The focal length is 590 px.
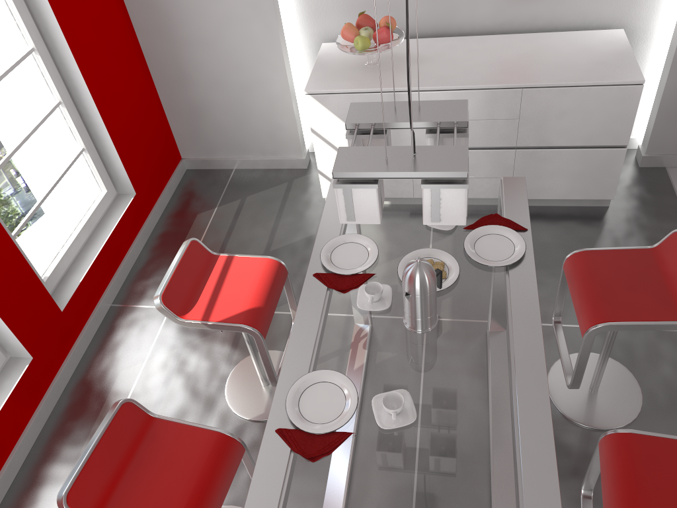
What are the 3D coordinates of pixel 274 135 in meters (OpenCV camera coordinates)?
(-0.46, -0.84, 4.18)

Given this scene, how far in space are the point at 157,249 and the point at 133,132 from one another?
0.76m

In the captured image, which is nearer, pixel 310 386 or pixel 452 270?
pixel 310 386

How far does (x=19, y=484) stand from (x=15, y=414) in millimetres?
324

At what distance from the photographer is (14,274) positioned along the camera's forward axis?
278 cm

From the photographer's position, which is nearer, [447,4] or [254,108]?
[447,4]

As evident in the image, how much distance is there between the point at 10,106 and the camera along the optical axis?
2899 millimetres

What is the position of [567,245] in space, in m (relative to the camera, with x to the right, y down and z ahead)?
(1.35, -0.05, 3.45)

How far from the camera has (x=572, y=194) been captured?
3.56 meters

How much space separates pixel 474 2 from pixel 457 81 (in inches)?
25.8

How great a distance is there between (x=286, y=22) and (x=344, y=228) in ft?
6.85

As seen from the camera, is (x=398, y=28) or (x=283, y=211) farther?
(x=283, y=211)

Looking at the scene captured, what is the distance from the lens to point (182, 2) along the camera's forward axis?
3587 mm

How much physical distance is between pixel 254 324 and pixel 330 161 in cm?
160

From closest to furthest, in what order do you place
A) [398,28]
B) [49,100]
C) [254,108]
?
1. [49,100]
2. [398,28]
3. [254,108]

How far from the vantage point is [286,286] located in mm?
2708

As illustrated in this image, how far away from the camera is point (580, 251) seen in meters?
2.41

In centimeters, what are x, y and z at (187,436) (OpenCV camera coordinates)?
(-52, 62, 200)

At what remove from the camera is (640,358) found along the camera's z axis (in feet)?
9.34

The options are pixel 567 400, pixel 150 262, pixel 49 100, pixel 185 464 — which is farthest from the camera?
pixel 150 262

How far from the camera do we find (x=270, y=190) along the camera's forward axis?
4.18 meters

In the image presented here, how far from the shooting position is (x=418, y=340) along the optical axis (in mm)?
1855

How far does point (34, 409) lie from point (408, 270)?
2.24 metres
